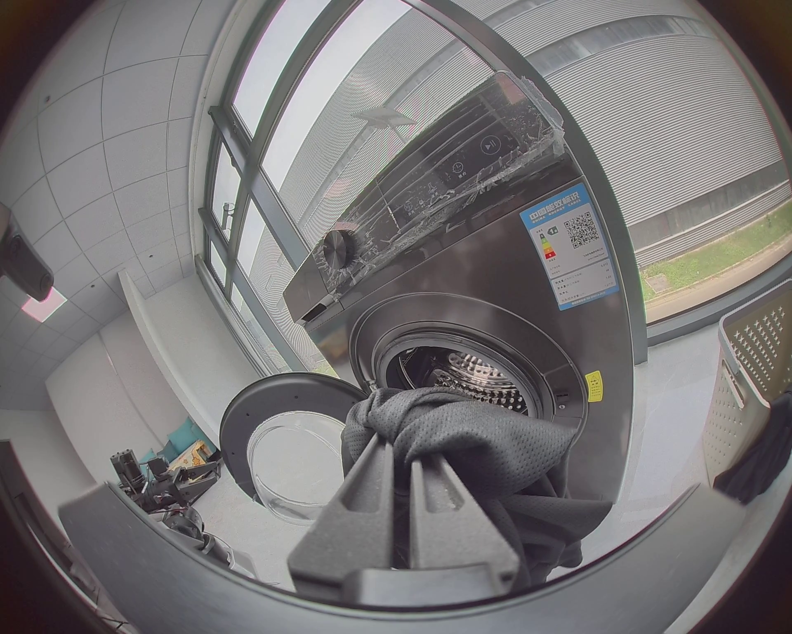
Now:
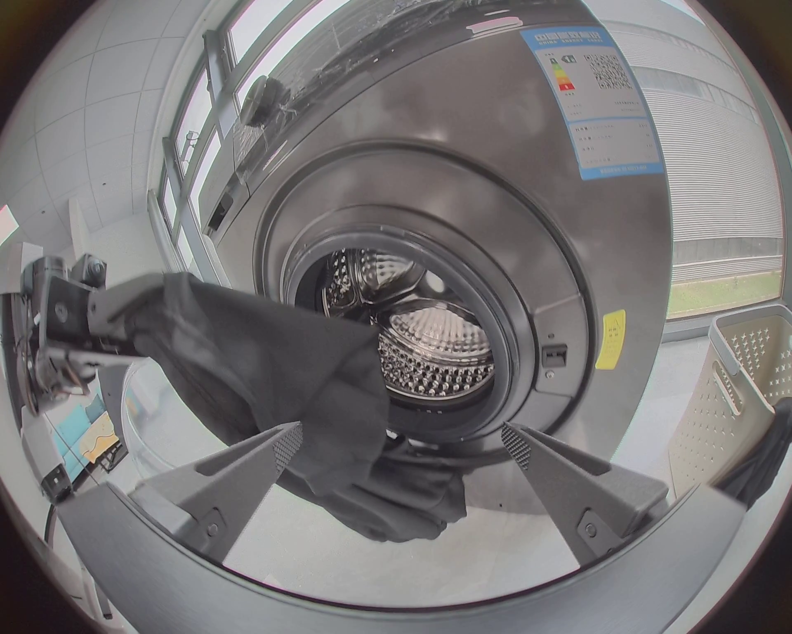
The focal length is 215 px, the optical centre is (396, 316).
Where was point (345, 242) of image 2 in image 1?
[419, 343]
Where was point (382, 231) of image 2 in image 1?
[445, 338]
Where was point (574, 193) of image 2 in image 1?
[555, 317]
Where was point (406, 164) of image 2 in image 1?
[455, 305]
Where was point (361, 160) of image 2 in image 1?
[426, 300]
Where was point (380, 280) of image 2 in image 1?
hidden
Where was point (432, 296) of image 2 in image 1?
hidden
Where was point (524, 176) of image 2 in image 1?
[524, 312]
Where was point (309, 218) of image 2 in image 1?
[393, 326]
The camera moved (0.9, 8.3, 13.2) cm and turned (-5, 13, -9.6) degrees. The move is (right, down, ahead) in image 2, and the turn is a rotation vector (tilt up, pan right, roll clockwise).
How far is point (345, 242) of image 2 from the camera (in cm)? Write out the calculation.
Match in image 1: (419, 343)
Lens distortion: small
Without the rotation = (419, 343) rotated by (5, -13, 9.6) degrees = (367, 324)
Disparity in y = 324 − 242 = 82 px
Pixels from centre = 324 − 316 = 8 px
Depth = (focal length × move down − pixels from centre × move ahead) ÷ disparity = (215 × 8.3 − 8 × 13.2) ÷ 82 = (1784.5 − 105.6) ÷ 82 = 1678.9 ÷ 82 = 20.5 cm
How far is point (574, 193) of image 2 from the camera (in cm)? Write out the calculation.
Match in image 1: (555, 317)
Lens distortion: too large to triangulate
Depth ≈ 9.8 cm
